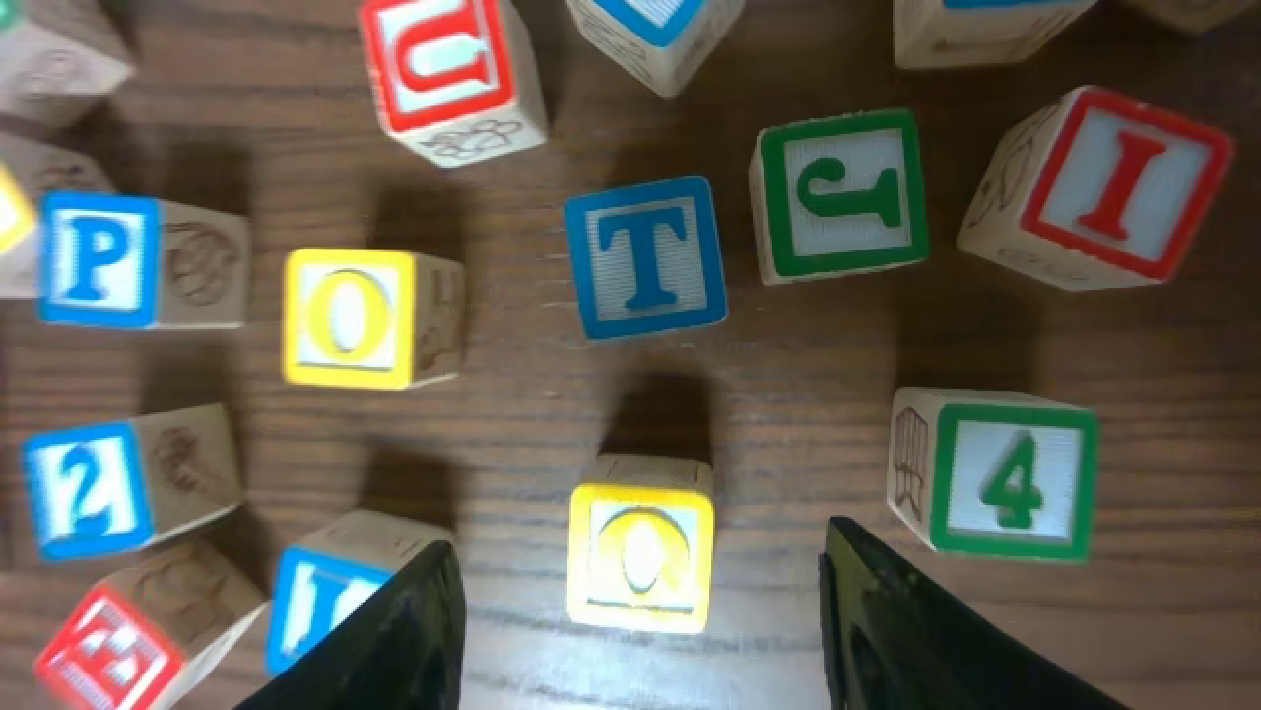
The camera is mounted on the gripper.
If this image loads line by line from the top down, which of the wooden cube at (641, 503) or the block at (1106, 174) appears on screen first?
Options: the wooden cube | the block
the block
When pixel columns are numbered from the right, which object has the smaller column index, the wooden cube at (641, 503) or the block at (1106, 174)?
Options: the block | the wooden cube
the block
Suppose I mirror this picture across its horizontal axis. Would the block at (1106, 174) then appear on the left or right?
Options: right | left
right
